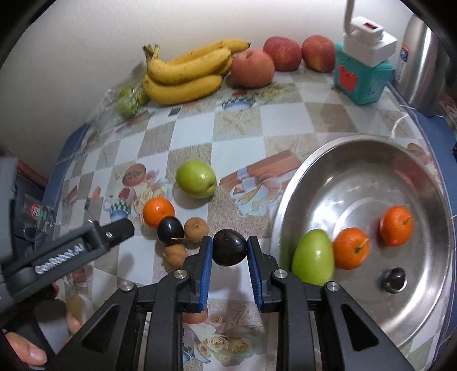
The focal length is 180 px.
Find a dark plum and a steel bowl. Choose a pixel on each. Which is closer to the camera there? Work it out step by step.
Dark plum: at (230, 248), depth: about 12.0 cm
Steel bowl: at (337, 154), depth: about 15.1 cm
Comparison: 12.0 < 15.1
Closer: dark plum
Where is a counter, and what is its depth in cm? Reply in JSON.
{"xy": [237, 125], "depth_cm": 22.8}
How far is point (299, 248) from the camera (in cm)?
13.2
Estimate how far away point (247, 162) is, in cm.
20.3
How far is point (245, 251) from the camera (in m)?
0.12
